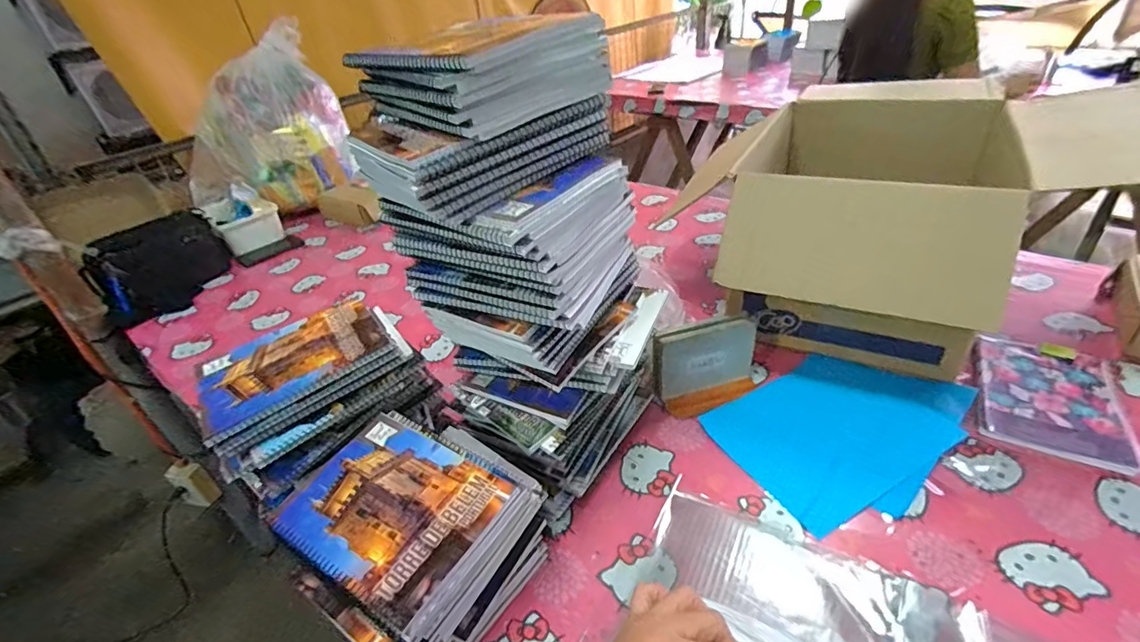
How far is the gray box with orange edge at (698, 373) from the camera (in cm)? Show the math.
Opposite edges: (653, 364), (752, 364)
Real size ≈ 14.9 cm
Size in pixels = 752 - 653 = 99 px
Focal length ≈ 510 px
Distance from the camera = focal length * real size / size in pixels = 510 * 14.9 / 99 = 76.8 cm
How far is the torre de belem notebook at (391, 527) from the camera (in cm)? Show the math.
Opposite edges: (337, 451), (489, 582)
Real size ≈ 19.2 cm
Size in pixels = sqrt((489 - 337)^2 + (582 - 451)^2) = 201 px
Distance from the camera = focal length * real size / size in pixels = 510 * 19.2 / 201 = 48.7 cm
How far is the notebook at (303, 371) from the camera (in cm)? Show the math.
Opposite edges: (201, 409), (390, 321)
Real size ≈ 24.1 cm
Size in pixels = sqrt((390 - 201)^2 + (409 - 321)^2) = 208 px
Distance from the camera = focal length * real size / size in pixels = 510 * 24.1 / 208 = 59.1 cm
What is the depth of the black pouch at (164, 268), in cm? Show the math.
Opposite edges: (91, 287), (225, 242)
Real size ≈ 34.1 cm
Size in pixels = sqrt((225 - 91)^2 + (287 - 242)^2) = 141 px
Distance from the camera = focal length * real size / size in pixels = 510 * 34.1 / 141 = 123.3 cm
